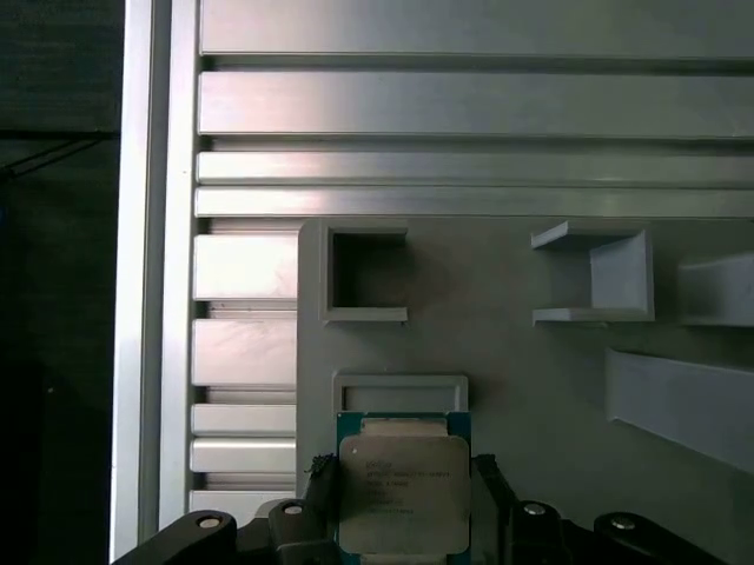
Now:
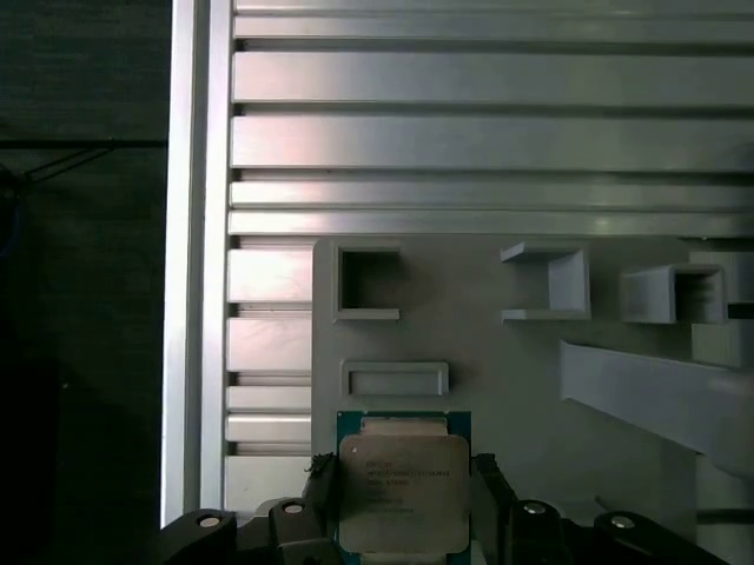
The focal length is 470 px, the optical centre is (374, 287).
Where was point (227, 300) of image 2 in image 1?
[194, 297]
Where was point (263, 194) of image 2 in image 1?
[238, 167]
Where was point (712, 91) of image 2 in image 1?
out of view
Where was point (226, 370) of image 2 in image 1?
[192, 383]
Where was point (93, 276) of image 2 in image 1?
[79, 275]
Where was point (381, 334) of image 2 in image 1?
[383, 340]
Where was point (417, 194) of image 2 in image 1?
[428, 167]
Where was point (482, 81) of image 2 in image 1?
[507, 30]
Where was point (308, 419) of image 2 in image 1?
[291, 444]
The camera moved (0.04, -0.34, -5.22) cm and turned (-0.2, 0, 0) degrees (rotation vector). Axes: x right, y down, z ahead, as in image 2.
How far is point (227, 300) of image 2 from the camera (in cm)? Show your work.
Same point in image 1: (194, 297)
Lens distortion: small
With the camera's turn undone = (194, 297) rotated by (0.2, 0, 0) degrees = (194, 295)
Parallax in x = 194 - 227 = -33 px
Pixels from centre = 194 - 374 = -180 px
Depth = (focal length * move right - pixels from centre * move ahead) / parallax = (470 * 0.04 - (-180) * (-5.22)) / (-33) = (18.8 - 939.6) / (-33) = -920.8 / (-33) = 27.9 cm
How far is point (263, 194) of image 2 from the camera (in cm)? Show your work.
Same point in image 1: (238, 167)
Lens distortion: small
With the camera's turn undone = (238, 167) rotated by (0.2, 0, 0) degrees = (238, 165)
Parallax in y = 165 - 194 = -29 px
Pixels from centre = 165 - 287 = -122 px
Depth = (focal length * move down - pixels from centre * move ahead) / parallax = (470 * (-0.34) - (-122) * (-5.22)) / (-29) = (-159.8 - 636.84) / (-29) = -796.64 / (-29) = 27.5 cm
